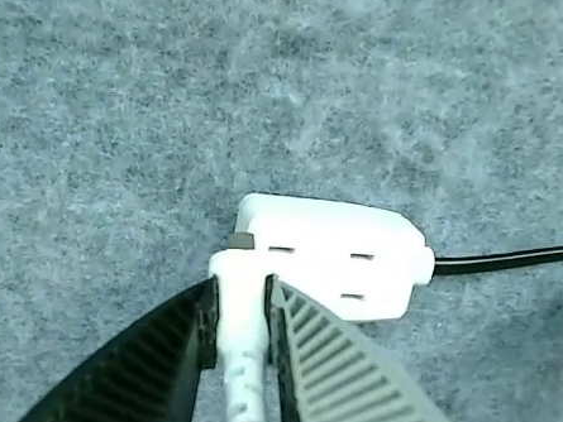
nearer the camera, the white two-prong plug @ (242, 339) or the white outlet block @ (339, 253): white two-prong plug
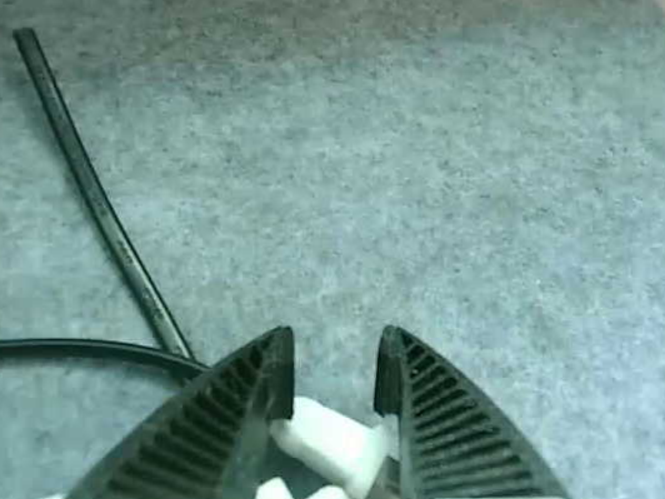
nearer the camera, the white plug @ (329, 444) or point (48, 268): white plug @ (329, 444)
